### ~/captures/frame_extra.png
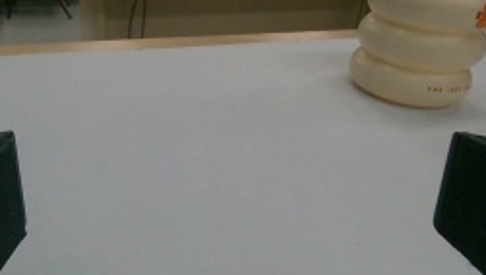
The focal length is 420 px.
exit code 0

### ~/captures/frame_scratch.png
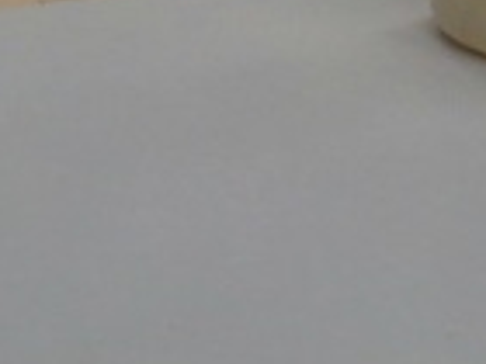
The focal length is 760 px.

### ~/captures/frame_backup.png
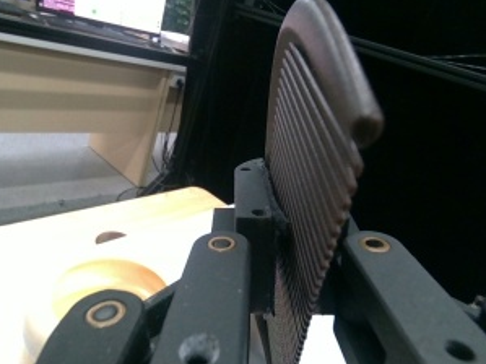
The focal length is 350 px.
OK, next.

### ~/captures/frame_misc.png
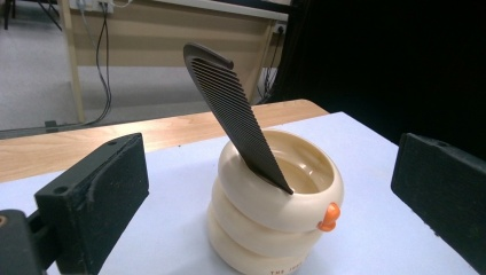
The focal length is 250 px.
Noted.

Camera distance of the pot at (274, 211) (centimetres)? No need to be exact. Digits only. 17
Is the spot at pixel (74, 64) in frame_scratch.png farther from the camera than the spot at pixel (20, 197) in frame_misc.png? yep
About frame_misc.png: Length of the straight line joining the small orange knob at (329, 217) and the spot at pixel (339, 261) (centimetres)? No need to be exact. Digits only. 11
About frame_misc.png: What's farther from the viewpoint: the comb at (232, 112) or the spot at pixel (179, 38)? spot at pixel (179, 38)
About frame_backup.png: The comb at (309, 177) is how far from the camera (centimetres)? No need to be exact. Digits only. 8
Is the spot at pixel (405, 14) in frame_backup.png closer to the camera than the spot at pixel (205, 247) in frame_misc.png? nope
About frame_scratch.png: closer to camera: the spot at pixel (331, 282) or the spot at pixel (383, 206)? spot at pixel (331, 282)
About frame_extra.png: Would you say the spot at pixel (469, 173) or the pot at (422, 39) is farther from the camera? pot at (422, 39)
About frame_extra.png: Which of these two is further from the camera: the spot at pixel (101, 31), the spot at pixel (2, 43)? spot at pixel (2, 43)
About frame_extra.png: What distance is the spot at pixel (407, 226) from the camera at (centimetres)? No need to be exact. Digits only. 24
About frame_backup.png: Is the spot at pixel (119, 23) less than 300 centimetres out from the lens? yep
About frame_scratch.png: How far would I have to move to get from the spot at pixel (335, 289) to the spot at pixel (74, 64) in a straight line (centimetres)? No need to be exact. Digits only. 20
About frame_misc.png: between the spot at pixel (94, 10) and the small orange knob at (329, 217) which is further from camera spot at pixel (94, 10)
